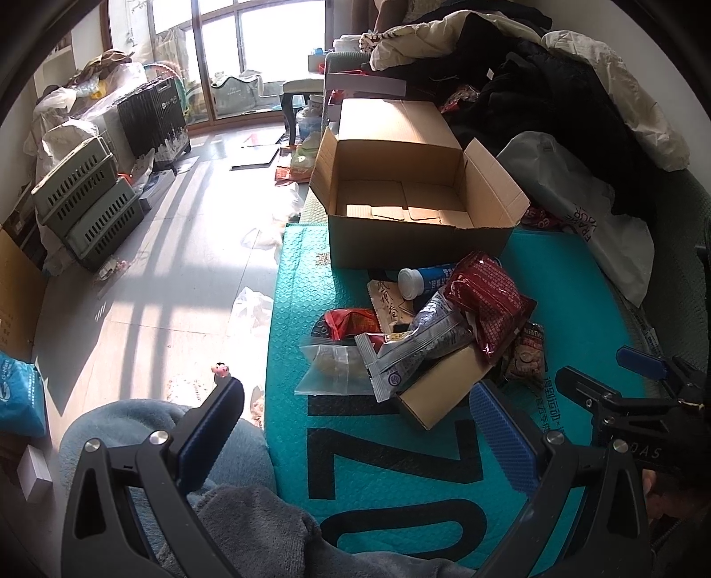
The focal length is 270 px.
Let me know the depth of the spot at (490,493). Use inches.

7.9

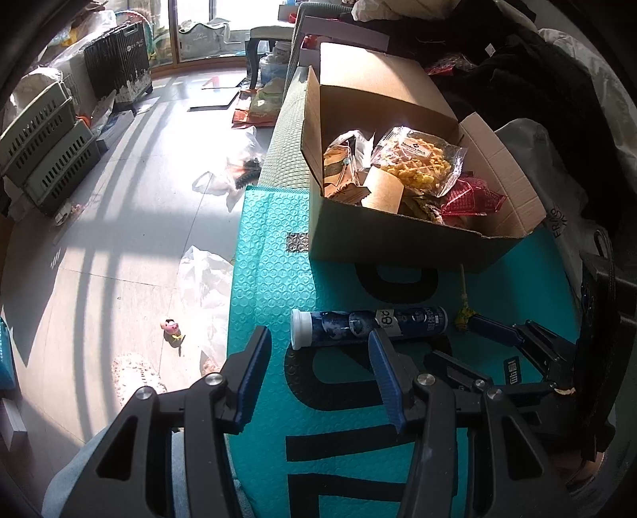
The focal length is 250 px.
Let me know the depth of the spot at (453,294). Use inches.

9.9

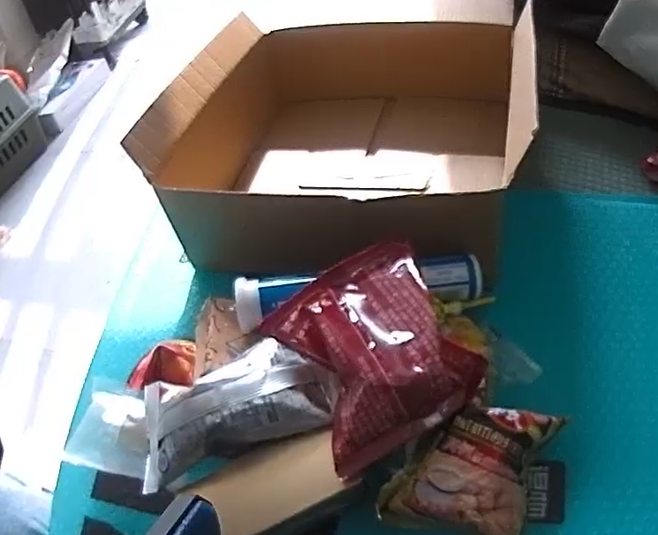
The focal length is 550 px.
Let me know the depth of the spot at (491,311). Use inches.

13.6

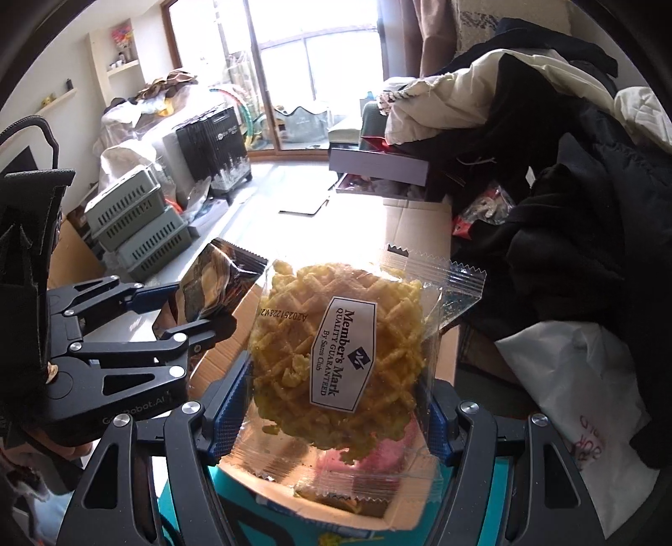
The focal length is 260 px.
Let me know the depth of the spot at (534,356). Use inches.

8.4

